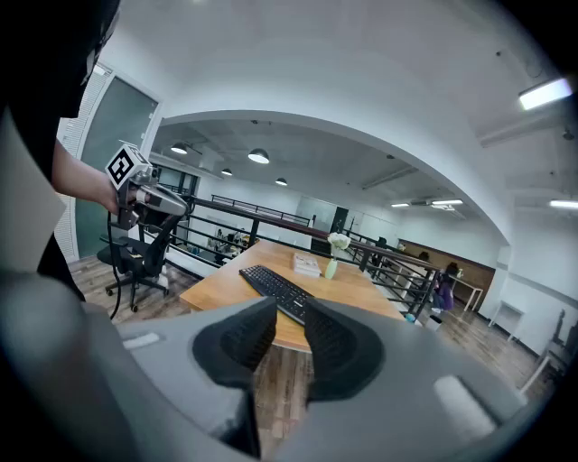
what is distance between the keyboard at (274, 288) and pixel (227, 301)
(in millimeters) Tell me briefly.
Just about 204mm.
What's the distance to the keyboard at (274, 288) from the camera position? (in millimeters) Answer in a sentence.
It's about 560mm away.
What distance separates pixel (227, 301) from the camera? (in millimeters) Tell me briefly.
427mm from the camera.
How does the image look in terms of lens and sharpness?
Fisheye-distorted, with dark corners and blurry foreground
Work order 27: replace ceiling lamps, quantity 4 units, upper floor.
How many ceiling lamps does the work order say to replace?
The work order says to replace 4 units.
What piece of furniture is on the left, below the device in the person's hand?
A black office chair
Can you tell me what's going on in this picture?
A gripper camera looks out over a wooden desk in a bright, open office with railings, while a person at the left holds another gripper-like device.
